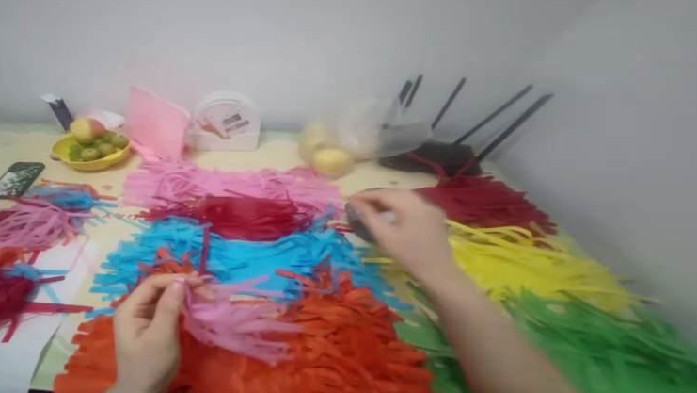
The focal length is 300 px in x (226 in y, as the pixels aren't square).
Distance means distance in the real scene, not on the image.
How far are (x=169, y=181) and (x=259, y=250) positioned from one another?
0.281 metres

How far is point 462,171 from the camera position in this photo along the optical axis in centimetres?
87.2

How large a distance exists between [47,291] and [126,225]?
198 mm

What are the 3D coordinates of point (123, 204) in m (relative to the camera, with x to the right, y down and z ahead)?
(-0.438, 0.018, 0.501)

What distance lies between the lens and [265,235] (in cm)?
52.9

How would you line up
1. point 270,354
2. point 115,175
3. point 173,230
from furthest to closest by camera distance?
point 115,175, point 173,230, point 270,354

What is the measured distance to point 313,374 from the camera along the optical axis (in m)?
0.374

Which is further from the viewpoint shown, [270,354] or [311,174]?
[311,174]

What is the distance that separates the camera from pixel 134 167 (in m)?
0.608

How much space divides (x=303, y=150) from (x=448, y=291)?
537mm

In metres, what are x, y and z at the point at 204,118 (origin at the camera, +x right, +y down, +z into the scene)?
(-0.317, -0.250, 0.654)

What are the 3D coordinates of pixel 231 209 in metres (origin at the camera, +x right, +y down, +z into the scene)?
(-0.215, 0.032, 0.559)

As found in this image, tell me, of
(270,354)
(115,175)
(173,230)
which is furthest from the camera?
(115,175)

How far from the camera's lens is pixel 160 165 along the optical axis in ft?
2.020

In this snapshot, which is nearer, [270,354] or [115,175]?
[270,354]

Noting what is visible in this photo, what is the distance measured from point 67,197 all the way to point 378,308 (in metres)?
0.607

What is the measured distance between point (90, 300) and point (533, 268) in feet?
2.335

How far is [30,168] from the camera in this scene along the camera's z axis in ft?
1.616

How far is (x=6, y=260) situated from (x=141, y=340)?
0.391 metres

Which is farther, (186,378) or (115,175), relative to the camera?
(115,175)

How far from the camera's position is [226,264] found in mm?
459

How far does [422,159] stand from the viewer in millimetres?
820

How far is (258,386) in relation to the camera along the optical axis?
0.338 m
